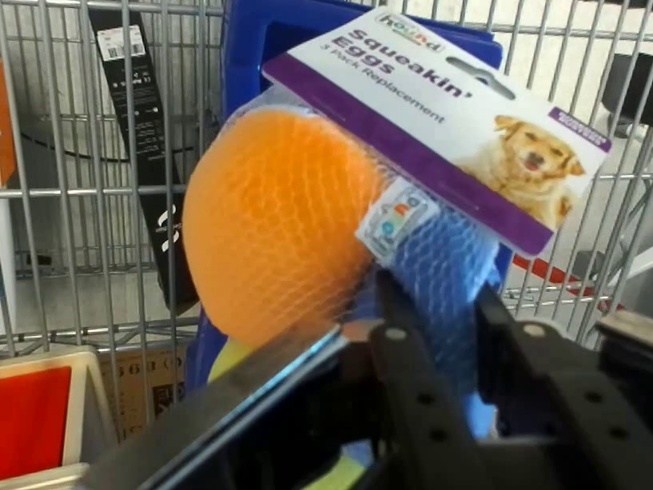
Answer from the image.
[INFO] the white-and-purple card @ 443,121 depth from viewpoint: 16.8 cm.
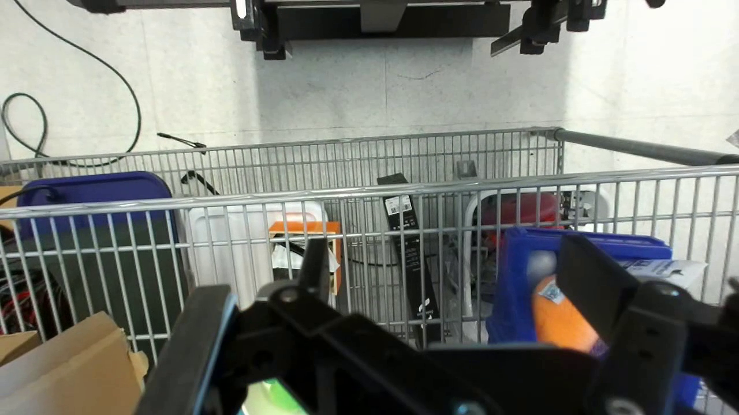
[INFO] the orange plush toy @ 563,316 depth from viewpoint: 33.2 cm.
